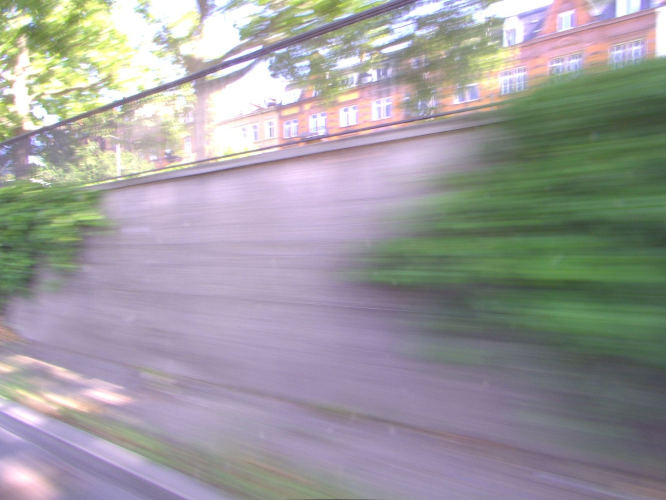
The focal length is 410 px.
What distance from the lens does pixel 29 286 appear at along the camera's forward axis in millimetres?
6055

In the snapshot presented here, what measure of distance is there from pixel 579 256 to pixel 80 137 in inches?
244

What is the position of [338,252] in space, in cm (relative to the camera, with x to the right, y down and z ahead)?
(5, 2, 335)

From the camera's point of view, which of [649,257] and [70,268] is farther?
[70,268]

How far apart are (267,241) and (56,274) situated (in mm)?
3811

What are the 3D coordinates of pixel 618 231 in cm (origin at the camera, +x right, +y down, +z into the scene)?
(142, -9, 203)

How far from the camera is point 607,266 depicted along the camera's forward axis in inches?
76.8

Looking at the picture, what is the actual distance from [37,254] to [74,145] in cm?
161

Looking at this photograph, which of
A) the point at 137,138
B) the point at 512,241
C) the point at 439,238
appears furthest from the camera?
the point at 137,138

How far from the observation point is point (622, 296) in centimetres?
202

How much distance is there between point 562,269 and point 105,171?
17.8 feet

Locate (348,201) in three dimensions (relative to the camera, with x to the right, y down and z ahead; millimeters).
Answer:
(126, -374, 3274)

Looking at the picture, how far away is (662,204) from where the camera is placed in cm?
183

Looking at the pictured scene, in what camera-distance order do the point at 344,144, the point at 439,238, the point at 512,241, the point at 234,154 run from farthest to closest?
the point at 234,154
the point at 344,144
the point at 439,238
the point at 512,241

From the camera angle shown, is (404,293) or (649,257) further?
(404,293)

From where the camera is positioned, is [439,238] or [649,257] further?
[439,238]

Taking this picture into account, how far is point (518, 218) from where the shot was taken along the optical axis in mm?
2352

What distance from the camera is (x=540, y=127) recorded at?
2.28 metres

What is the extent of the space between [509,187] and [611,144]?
525mm

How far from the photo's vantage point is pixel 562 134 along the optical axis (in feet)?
7.57

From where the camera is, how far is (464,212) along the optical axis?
2534 mm

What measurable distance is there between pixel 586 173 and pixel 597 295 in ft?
2.36

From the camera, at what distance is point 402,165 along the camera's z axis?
3027 mm
